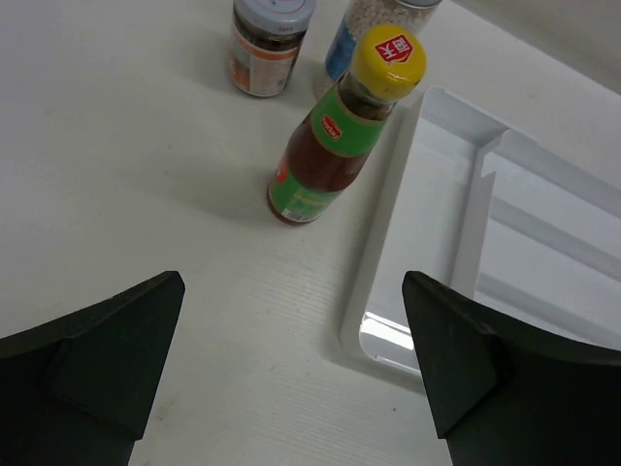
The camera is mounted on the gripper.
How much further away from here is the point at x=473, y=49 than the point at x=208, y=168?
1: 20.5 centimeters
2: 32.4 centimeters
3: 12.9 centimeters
3
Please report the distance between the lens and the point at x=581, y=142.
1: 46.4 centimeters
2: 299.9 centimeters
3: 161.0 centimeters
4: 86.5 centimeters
1
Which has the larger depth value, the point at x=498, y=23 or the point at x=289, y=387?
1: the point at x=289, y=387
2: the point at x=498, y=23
2
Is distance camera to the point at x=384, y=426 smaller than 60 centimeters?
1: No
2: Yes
2
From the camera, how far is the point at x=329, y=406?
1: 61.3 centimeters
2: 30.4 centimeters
2
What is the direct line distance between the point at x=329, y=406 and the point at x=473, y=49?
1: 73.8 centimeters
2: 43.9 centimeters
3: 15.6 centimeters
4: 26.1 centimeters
2
